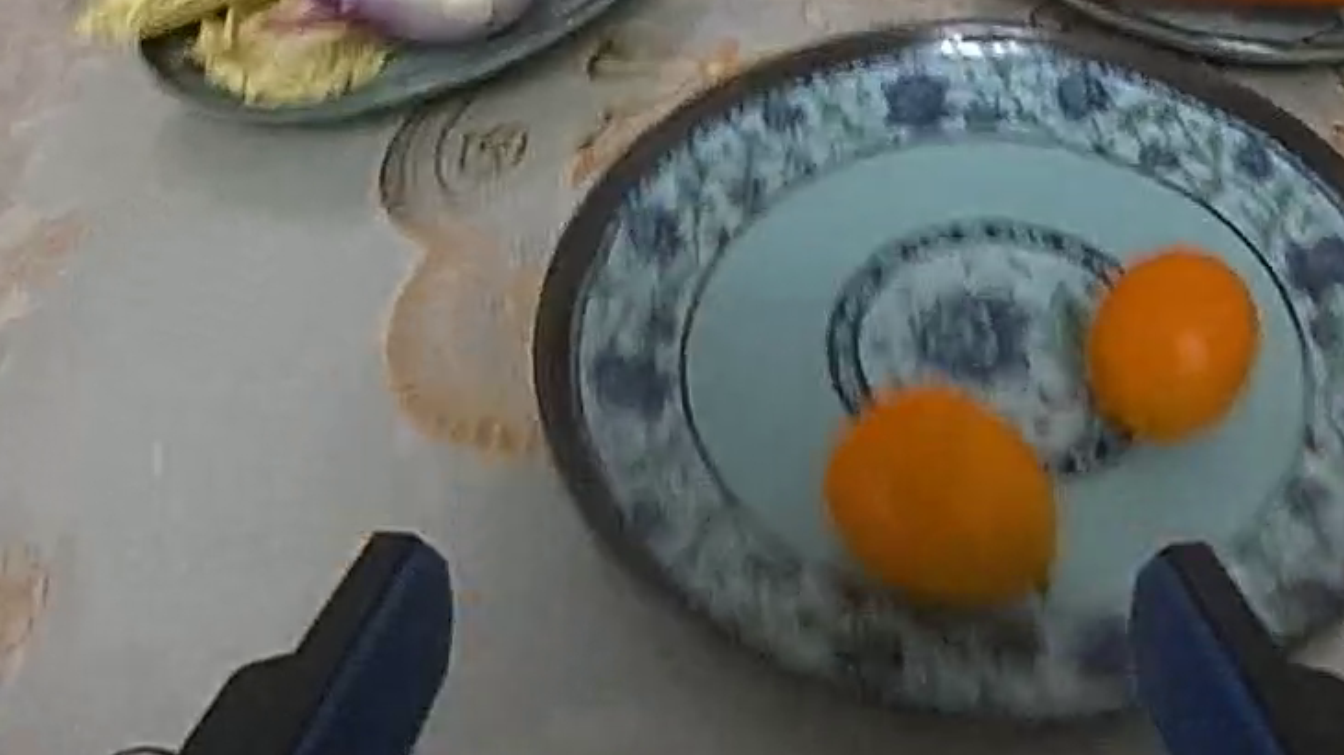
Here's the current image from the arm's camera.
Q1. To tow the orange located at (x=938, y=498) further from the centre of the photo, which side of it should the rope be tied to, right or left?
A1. right

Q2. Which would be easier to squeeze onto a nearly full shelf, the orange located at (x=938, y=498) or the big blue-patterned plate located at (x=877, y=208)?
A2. the orange

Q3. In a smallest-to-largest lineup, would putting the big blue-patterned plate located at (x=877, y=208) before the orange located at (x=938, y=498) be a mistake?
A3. yes

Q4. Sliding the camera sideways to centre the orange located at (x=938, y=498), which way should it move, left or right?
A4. right

